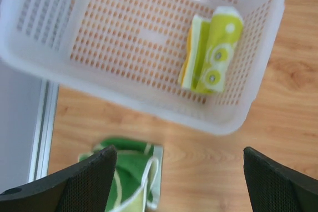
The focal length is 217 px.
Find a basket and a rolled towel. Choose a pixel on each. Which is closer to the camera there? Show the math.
Basket: pixel (139, 106), depth ≈ 29.0 cm
Rolled towel: pixel (211, 51), depth ≈ 34.6 cm
Comparison: 29.0 < 34.6
Closer: basket
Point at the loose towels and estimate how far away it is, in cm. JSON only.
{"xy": [136, 210], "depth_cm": 32.6}
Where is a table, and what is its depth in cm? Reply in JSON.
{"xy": [288, 127], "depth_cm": 40.7}
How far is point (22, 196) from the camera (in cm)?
6.6
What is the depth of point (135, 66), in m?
0.390
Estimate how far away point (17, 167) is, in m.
0.374
